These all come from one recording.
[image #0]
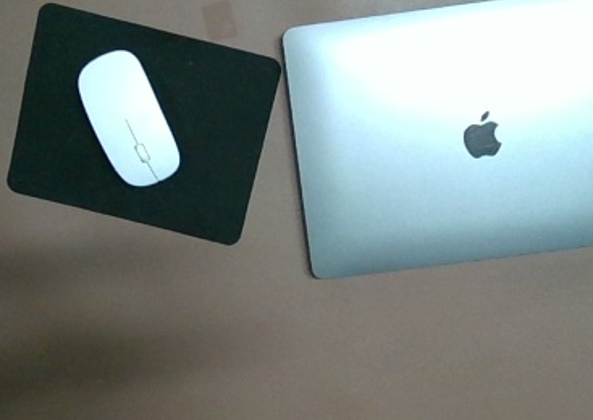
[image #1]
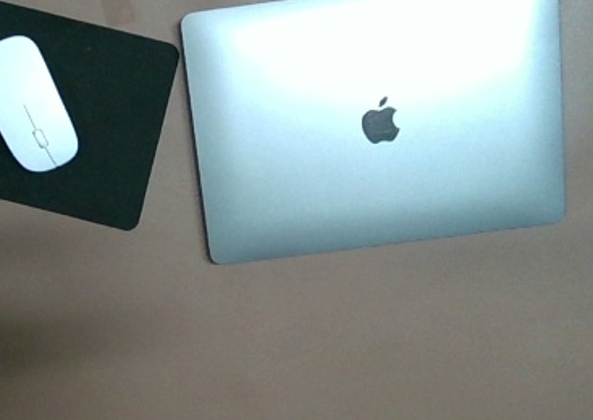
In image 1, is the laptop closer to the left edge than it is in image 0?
Yes

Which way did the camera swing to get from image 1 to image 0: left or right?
Left

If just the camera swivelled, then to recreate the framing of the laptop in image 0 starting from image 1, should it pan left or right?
Left

